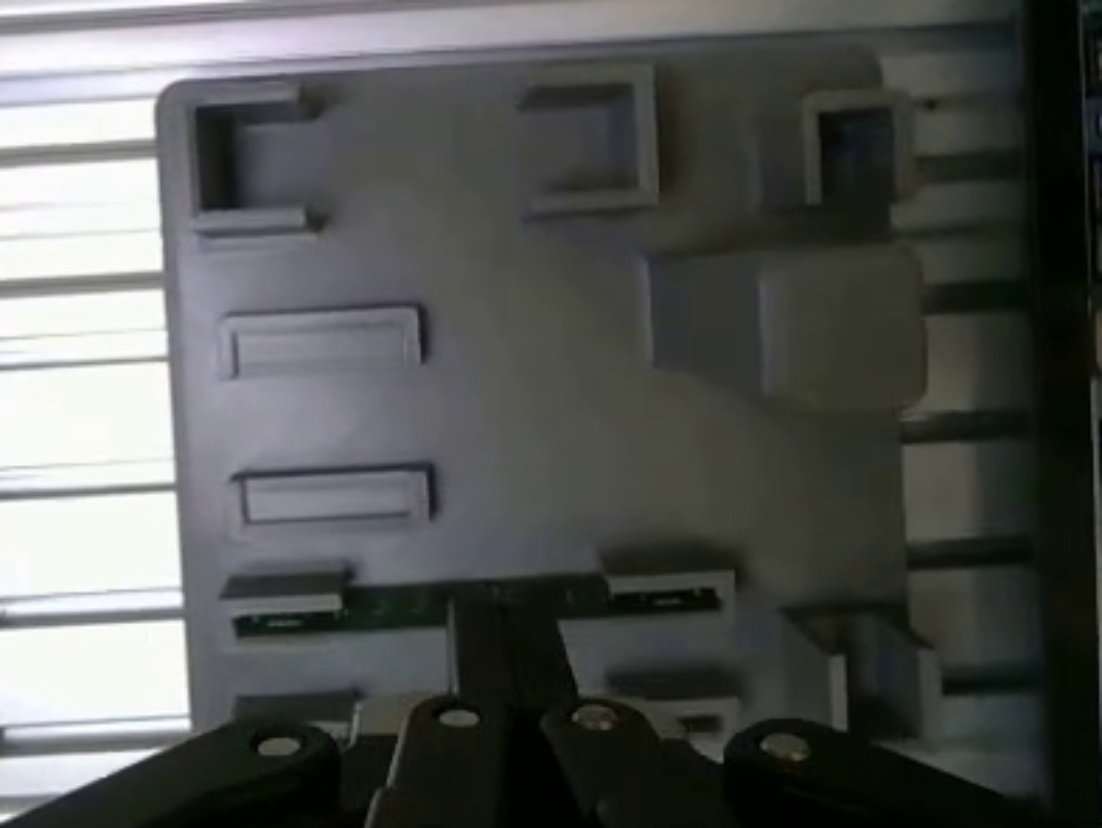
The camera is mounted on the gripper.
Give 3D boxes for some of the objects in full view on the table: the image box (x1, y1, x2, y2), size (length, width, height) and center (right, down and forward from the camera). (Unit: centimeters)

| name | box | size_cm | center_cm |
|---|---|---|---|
| gray plastic tray | [160, 51, 937, 724] | [21.5, 19.1, 14.4] | [0.4, -0.2, 26.7] |

